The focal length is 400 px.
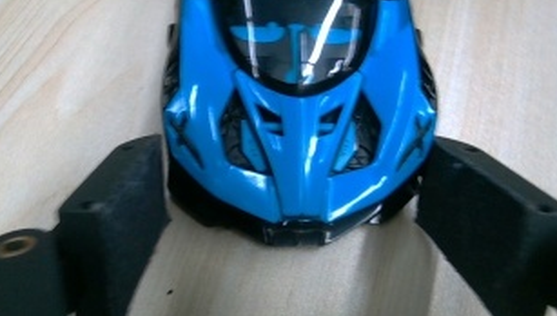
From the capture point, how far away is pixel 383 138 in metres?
0.094

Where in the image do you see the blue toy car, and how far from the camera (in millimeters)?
[300,69], 98 millimeters

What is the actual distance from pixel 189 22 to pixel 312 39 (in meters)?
0.032

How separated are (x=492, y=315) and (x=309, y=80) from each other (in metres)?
0.061

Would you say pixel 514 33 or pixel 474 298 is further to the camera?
pixel 514 33

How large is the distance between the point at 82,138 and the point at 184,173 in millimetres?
45

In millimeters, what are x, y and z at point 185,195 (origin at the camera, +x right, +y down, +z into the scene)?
(-21, 8, 89)

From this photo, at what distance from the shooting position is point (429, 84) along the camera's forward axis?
98 millimetres

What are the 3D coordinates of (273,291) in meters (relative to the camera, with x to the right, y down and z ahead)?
(-0.002, 0.033, 0.101)

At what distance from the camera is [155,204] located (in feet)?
0.272

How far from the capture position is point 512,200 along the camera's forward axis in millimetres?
68

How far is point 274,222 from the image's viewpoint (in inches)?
3.59

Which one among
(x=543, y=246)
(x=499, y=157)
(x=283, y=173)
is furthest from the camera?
(x=499, y=157)

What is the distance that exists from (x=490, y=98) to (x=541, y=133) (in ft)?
0.057

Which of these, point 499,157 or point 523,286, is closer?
point 523,286

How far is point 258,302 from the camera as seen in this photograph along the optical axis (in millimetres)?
100

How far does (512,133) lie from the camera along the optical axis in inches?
4.80

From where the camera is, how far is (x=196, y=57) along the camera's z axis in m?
0.095
